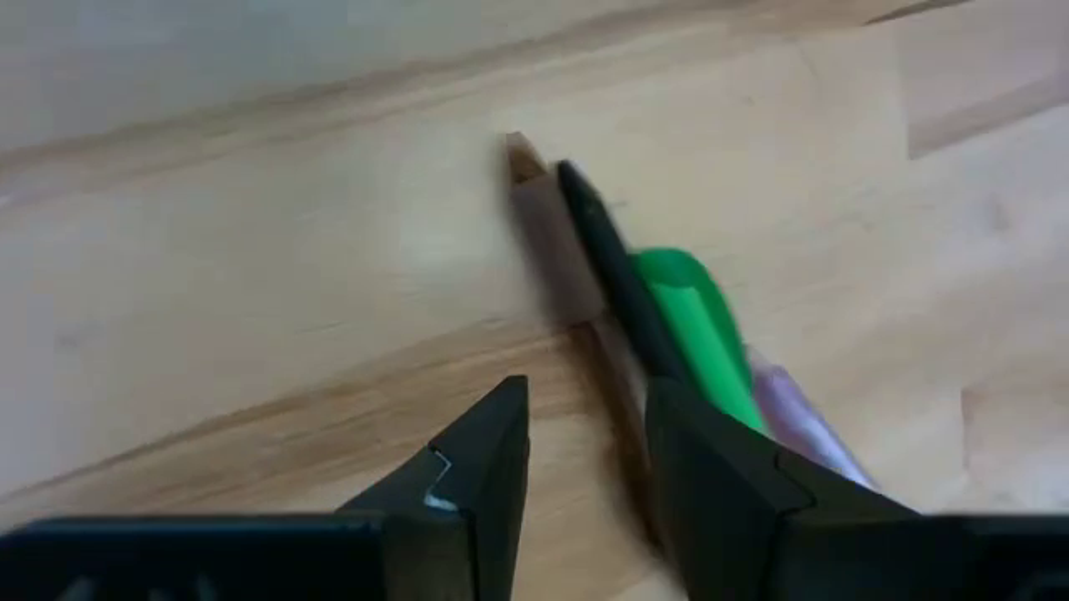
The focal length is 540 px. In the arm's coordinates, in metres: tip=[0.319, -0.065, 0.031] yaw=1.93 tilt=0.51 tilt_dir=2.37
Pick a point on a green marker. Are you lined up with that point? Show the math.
Green marker: pixel (694, 333)
Where the gripper would land: (513, 359)
Error right in the image ~ 0.045 m
Error up in the image ~ 0.007 m
Image right, in the arm's axes = (cos(yaw), sin(yaw)) = (cos(1.93), sin(1.93)) = (-0.352, 0.936)
Image up, in the arm's axes = (-sin(yaw), cos(yaw)) = (-0.936, -0.352)
Move = error right * image right + error up * image up = 0.045 * (-0.352, 0.936) + 0.007 * (-0.936, -0.352) = (-0.022, 0.040) m
Goal = tip + move = (0.319, -0.065) + (-0.022, 0.040) = (0.297, -0.025) m
Distance to move = sqrt((-0.022)**2 + 0.040**2) = 0.046 m
Lined up (within 0.02 m)? 0.046 >= 0.02, so no
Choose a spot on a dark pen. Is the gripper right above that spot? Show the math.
Dark pen: pixel (610, 274)
Where the gripper would land: (513, 359)
Error right in the image ~ 0.021 m
Error up in the image ~ 0.023 m
Image right, in the arm's axes = (cos(yaw), sin(yaw)) = (cos(1.93), sin(1.93)) = (-0.352, 0.936)
Image up, in the arm's axes = (-sin(yaw), cos(yaw)) = (-0.936, -0.352)
Move = error right * image right + error up * image up = 0.021 * (-0.352, 0.936) + 0.023 * (-0.936, -0.352) = (-0.029, 0.012) m
Goal = tip + move = (0.319, -0.065) + (-0.029, 0.012) = (0.290, -0.053) m
Distance to move = sqrt((-0.029)**2 + 0.012**2) = 0.031 m
Lined up (within 0.02 m)? 0.031 >= 0.02, so no
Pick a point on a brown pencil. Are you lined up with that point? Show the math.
Brown pencil: pixel (562, 267)
Where the gripper would land: (513, 359)
Error right in the image ~ 0.012 m
Error up in the image ~ 0.024 m
Image right, in the arm's axes = (cos(yaw), sin(yaw)) = (cos(1.93), sin(1.93)) = (-0.352, 0.936)
Image up, in the arm's axes = (-sin(yaw), cos(yaw)) = (-0.936, -0.352)
Move = error right * image right + error up * image up = 0.012 * (-0.352, 0.936) + 0.024 * (-0.936, -0.352) = (-0.027, 0.003) m
Goal = tip + move = (0.319, -0.065) + (-0.027, 0.003) = (0.292, -0.062) m
Distance to move = sqrt((-0.027)**2 + 0.003**2) = 0.027 m
Lined up (within 0.02 m)? 0.027 >= 0.02, so no
